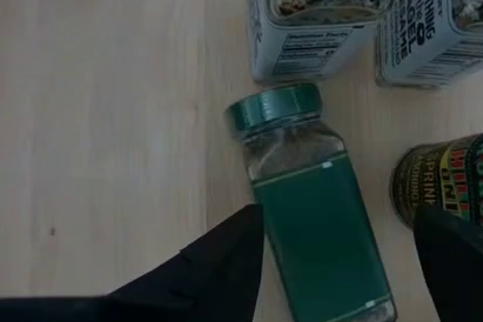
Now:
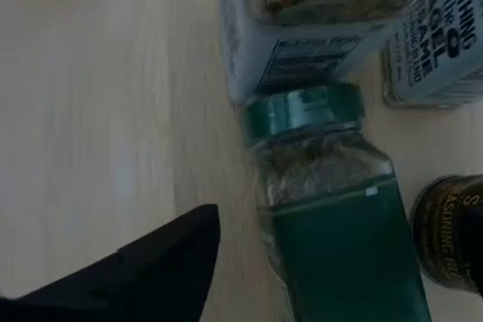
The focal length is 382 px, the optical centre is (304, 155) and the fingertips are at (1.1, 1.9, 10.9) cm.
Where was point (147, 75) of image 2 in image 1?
[182, 58]
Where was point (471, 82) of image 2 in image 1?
[438, 66]
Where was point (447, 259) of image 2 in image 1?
[413, 205]
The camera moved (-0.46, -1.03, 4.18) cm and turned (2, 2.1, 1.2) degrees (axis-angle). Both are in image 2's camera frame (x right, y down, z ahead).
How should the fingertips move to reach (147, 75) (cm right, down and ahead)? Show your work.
In image 1: (182, 58)
Lens distortion: small, but the point shifts too little to triangulate reliably
Depth ≈ 29.6 cm
Right of the camera = (x − centre x) × depth ÷ focal length = (147 − 304) × 29.6 ÷ 382 = -12.2 cm
Down from the camera = (y − centre y) × depth ÷ focal length = (75 − 155) × 29.6 ÷ 382 = -6.2 cm
Offset = (right, down, depth) − fingertips = (-12.2, -6.2, 29.6) − (1.1, 1.9, 10.9) = (-13.3, -8.1, 18.7) cm
Between the fingers? no
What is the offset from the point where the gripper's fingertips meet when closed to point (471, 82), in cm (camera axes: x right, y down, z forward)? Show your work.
In image 1: (438, 66)
Lens distortion: small
With the camera's turn undone = (438, 66) rotated by (-2, -2.1, -1.2) degrees = (420, 78)
Shift in x = 420 − 471 = -51 px
Pixels from centre = 420 − 304 = 116 px
Depth = (focal length × move right − pixels from centre × move ahead) ÷ shift = (382 × (-0.46) − 116 × 4.18) ÷ (-51) = (-175.72 − 484.88) ÷ (-51) = -660.6 ÷ (-51) = 13.0 cm
Right of the camera = (x − centre x) × depth ÷ focal length = (471 − 304) × 13.0 ÷ 382 = 5.7 cm
Down from the camera = (y − centre y) × depth ÷ focal length = (82 − 155) × 13.0 ÷ 382 = -2.5 cm
Offset = (right, down, depth) − fingertips = (5.7, -2.5, 13.0) − (1.1, 1.9, 10.9) = (4.6, -4.4, 2.1) cm
Between the fingers? no
